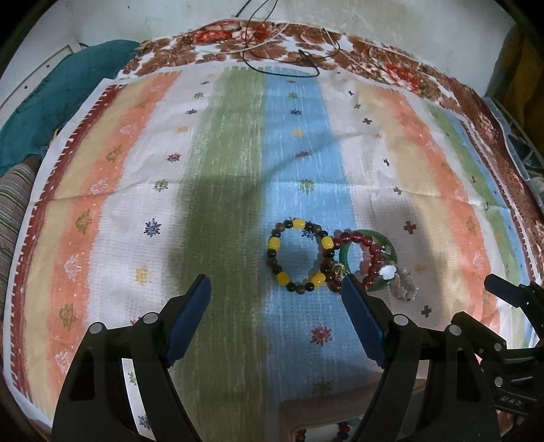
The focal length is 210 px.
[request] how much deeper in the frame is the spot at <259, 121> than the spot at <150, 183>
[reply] 7.4 cm
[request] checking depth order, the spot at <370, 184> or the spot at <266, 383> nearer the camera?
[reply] the spot at <266, 383>
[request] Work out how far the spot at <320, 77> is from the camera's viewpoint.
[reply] 42.1 cm
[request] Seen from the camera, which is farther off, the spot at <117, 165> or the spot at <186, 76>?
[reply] the spot at <186, 76>
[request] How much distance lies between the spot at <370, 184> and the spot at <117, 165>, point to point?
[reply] 39.0 cm
